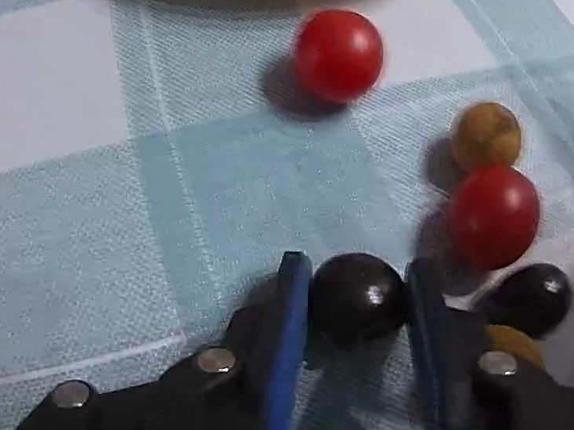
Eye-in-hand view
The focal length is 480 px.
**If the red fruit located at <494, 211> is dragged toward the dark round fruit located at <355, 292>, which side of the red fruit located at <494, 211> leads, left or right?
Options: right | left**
left

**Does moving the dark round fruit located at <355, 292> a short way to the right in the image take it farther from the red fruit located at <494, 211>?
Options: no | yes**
no

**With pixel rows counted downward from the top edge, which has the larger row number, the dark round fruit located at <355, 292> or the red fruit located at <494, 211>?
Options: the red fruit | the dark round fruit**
the dark round fruit

